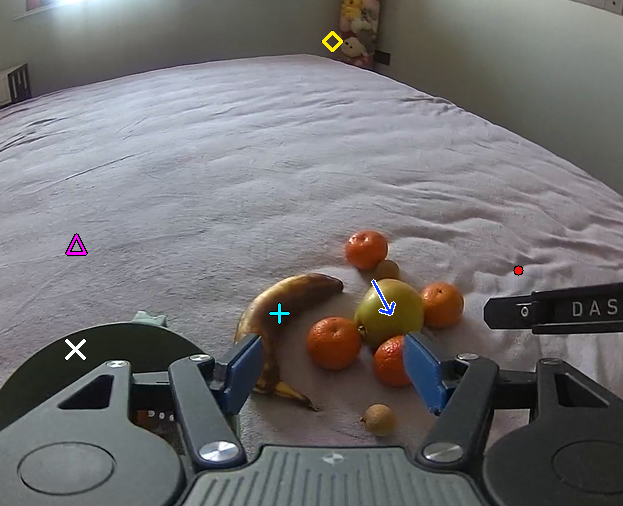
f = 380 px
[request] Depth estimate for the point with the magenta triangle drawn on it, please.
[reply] 17.8in
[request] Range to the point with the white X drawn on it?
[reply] 9.8in
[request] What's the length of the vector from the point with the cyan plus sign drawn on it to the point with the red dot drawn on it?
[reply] 12.0in
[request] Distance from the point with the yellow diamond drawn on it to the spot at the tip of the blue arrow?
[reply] 99.0in
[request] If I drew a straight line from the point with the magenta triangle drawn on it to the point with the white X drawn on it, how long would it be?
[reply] 10.2in
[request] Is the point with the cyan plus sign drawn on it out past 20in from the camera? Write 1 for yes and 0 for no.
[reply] 0
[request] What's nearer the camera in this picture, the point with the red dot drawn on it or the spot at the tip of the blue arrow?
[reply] the spot at the tip of the blue arrow
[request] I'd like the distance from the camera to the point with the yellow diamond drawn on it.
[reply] 92.0in
